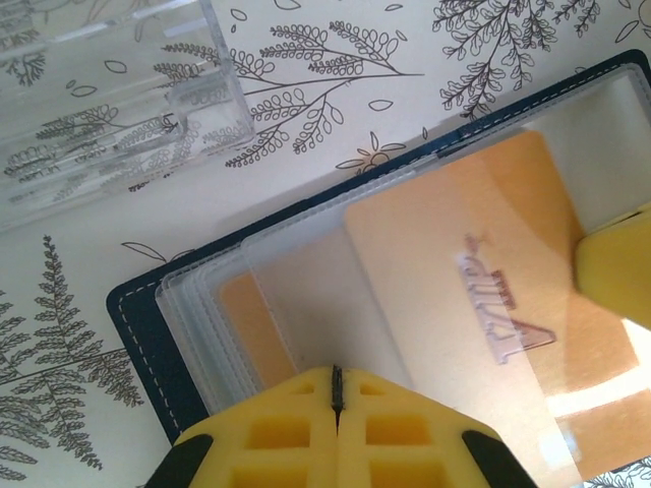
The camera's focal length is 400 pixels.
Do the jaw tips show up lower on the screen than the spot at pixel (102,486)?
No.
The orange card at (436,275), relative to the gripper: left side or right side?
Right!
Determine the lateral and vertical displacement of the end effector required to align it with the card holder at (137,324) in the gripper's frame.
Move 5.1 cm to the left and 0.9 cm up.
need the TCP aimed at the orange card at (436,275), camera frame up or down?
Camera frame says up.
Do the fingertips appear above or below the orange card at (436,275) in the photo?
The fingertips appear below the orange card at (436,275) in the photo.
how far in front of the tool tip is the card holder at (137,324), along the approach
The card holder at (137,324): 1.3 cm.
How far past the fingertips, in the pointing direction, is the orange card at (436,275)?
Approx. 1.7 cm.
